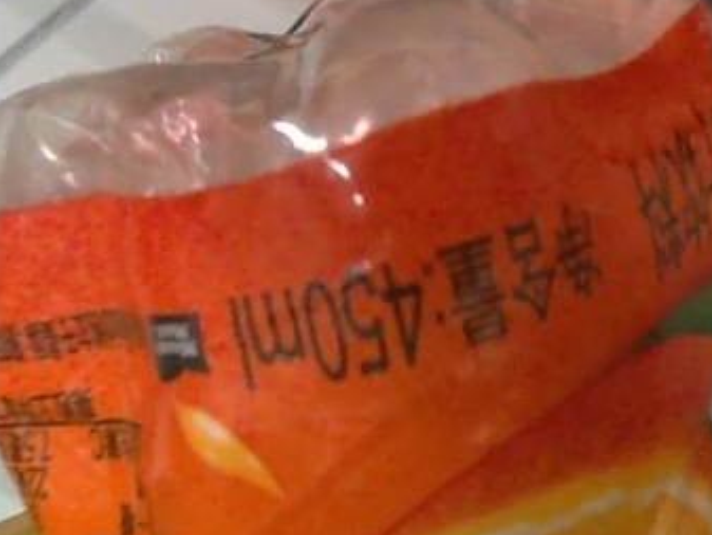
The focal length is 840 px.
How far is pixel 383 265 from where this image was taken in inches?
2.09

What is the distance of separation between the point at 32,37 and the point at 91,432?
43.2 cm

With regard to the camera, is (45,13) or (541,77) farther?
(45,13)

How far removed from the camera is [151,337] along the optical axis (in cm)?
5.8

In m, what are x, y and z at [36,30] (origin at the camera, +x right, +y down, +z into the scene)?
(-0.168, -0.125, 0.445)

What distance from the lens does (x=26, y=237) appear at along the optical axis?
0.197 feet

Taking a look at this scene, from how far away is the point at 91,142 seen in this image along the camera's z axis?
0.060m

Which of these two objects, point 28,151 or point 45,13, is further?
point 45,13

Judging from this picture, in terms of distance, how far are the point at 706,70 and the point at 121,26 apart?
1.455 ft

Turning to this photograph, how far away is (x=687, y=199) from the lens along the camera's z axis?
0.060 meters

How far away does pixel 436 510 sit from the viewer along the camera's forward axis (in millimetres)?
56

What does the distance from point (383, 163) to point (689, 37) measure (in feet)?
0.088

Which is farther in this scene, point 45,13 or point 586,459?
point 45,13

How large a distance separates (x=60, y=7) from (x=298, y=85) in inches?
17.61

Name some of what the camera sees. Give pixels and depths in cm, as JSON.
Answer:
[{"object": "crushed orange-labelled bottle", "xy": [387, 375], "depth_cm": 5.4}]

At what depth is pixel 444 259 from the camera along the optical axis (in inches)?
2.10

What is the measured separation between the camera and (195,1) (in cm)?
47.9

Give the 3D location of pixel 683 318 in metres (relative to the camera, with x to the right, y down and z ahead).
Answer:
(0.024, 0.004, 0.060)
